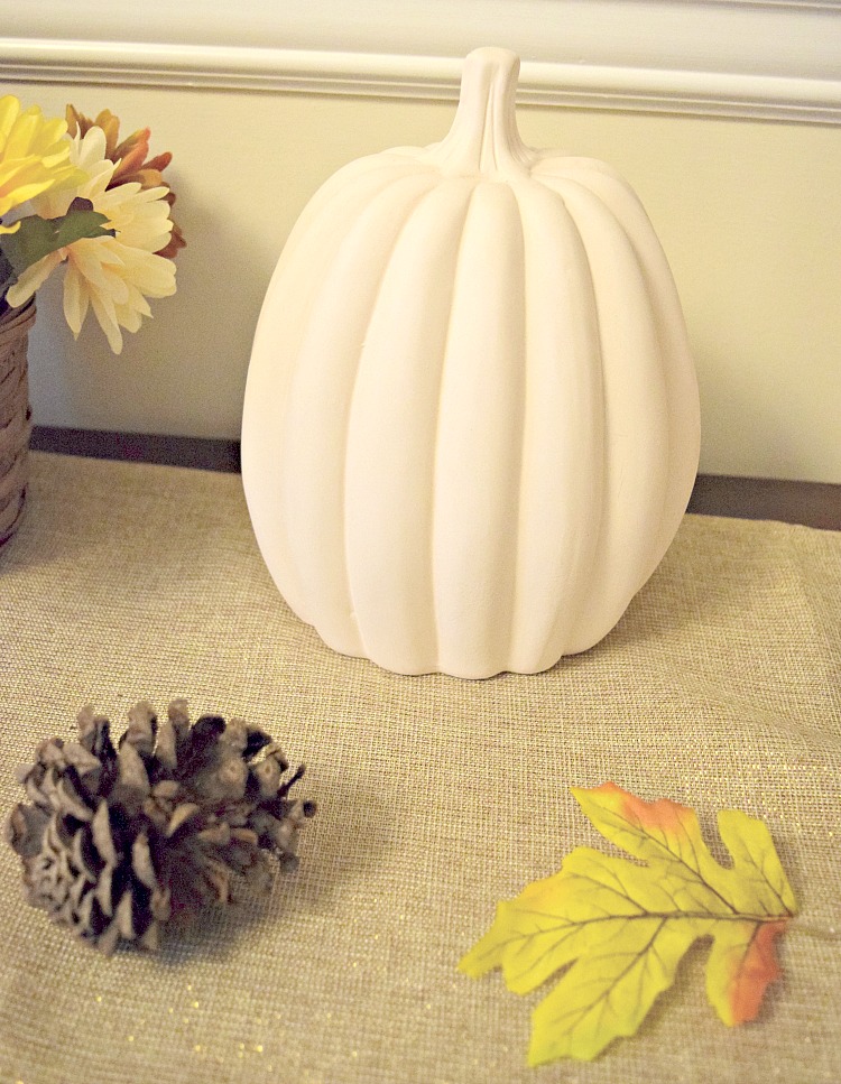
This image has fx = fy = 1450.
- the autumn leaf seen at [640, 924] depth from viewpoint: 19 in
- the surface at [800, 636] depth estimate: 24 in
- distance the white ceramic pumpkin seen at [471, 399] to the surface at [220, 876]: 7 in
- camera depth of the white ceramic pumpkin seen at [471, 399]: 20 in
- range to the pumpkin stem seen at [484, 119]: 21 in
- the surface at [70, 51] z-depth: 25 in
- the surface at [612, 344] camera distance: 21 in
